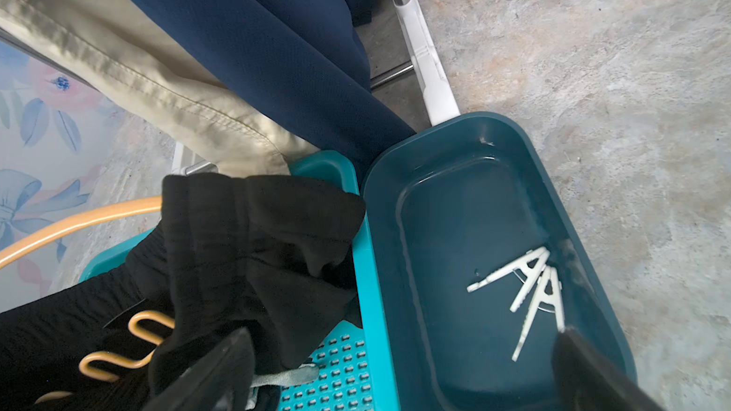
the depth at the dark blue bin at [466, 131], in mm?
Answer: 314 millimetres
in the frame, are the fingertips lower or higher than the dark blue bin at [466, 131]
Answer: lower
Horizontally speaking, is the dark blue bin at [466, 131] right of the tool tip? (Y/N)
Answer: Y
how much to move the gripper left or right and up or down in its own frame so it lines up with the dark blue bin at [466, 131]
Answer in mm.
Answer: right: 53 millimetres, down: 22 millimetres
